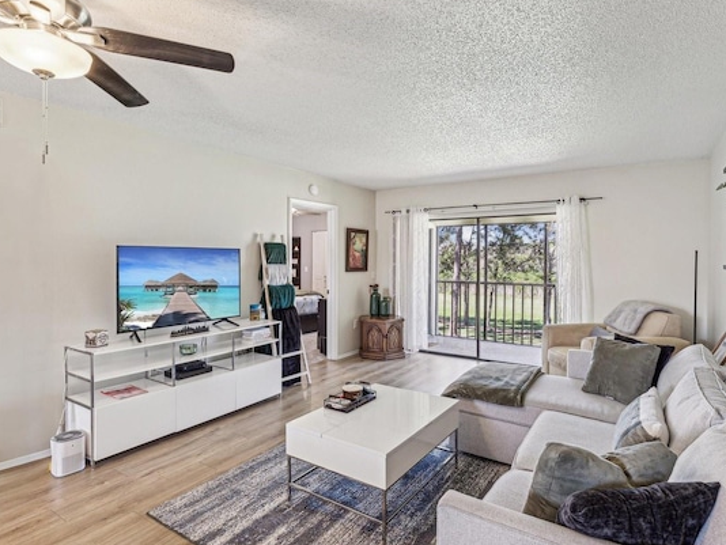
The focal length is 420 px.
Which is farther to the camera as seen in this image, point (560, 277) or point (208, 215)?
point (560, 277)

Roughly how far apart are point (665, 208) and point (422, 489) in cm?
406

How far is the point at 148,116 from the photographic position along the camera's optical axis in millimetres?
3160

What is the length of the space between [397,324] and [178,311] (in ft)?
10.4

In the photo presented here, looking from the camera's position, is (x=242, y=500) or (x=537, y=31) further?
(x=242, y=500)

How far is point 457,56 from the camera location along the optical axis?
2.16m

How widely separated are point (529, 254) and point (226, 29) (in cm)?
483

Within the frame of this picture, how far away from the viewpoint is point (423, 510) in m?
2.31

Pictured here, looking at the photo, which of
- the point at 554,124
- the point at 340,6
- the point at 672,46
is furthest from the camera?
the point at 554,124

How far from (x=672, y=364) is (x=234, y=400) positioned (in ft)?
10.9

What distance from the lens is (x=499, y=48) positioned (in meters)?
2.08

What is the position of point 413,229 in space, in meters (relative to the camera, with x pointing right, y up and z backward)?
(0.75, 0.64, -6.08)

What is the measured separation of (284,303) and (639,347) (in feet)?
10.9

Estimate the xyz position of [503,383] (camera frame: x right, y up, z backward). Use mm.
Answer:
(994, -785, -2956)

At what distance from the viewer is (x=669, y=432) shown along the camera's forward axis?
5.92ft

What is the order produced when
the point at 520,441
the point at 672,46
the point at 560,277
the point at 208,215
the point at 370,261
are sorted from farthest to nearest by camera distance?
the point at 370,261 > the point at 560,277 > the point at 208,215 > the point at 520,441 > the point at 672,46

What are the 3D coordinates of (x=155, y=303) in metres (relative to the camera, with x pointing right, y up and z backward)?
(-1.69, -0.25, -3.42)

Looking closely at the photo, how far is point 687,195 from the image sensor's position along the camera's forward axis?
4.37 m

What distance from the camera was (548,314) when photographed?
566 cm

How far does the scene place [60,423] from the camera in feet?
9.88

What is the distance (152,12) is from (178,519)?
8.17 feet

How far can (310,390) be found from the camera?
14.7ft

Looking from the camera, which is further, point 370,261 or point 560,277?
point 370,261
